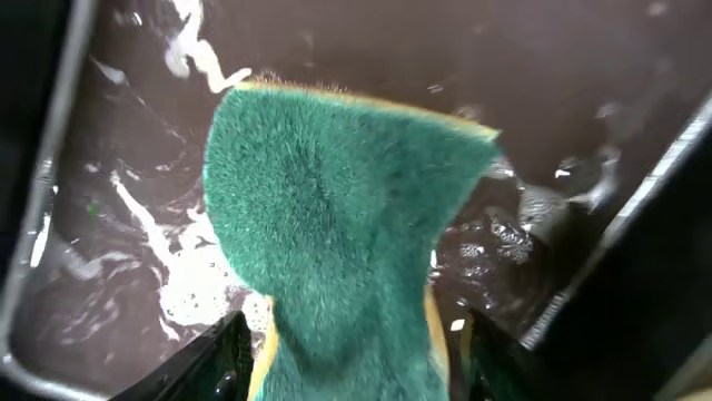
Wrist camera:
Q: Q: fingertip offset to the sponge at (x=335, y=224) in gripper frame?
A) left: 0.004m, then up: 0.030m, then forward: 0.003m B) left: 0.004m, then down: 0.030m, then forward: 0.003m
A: A) left: 0.004m, then up: 0.030m, then forward: 0.003m
